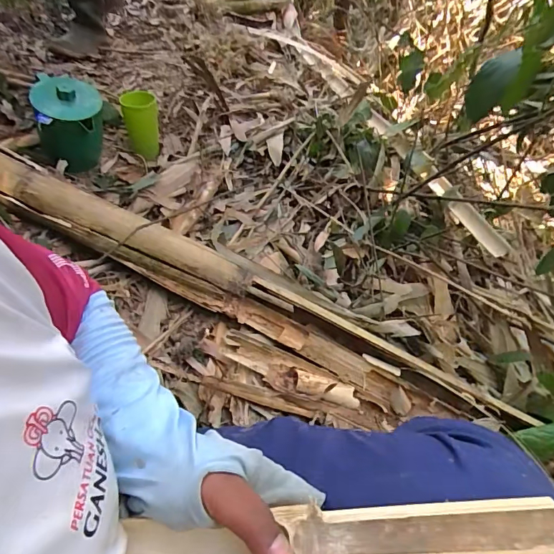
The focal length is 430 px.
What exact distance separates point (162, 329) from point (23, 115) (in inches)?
28.09

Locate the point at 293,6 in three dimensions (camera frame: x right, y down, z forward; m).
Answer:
(0.087, -1.403, 2.236)

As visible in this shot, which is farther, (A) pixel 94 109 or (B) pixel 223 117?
(B) pixel 223 117

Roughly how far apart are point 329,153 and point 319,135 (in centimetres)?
6.6

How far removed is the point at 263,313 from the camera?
74.6cm

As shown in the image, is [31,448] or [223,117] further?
[223,117]

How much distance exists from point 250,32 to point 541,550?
6.719 ft

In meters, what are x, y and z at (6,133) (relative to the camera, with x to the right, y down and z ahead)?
(-0.650, -0.344, 1.036)

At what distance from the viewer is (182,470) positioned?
26.5cm

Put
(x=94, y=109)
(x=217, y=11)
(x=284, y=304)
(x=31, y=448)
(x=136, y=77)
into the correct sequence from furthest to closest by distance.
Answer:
(x=217, y=11) > (x=136, y=77) > (x=94, y=109) > (x=284, y=304) > (x=31, y=448)

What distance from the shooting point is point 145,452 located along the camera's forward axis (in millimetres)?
285

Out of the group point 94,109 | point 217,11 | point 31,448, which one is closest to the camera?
point 31,448

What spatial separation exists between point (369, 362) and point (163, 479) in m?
0.510

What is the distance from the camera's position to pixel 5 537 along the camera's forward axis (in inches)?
7.49

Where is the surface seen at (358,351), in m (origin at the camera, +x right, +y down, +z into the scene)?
(0.138, 0.126, 0.735)

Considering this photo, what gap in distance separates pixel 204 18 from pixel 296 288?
1.589 meters

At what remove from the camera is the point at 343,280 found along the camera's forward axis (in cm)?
80.7

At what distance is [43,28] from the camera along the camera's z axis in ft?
5.296

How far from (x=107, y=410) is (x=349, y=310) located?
0.508 meters

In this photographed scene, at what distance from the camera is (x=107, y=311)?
1.311ft

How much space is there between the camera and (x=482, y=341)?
925mm

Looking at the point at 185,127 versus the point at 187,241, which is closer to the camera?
the point at 187,241

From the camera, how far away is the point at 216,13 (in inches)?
76.36
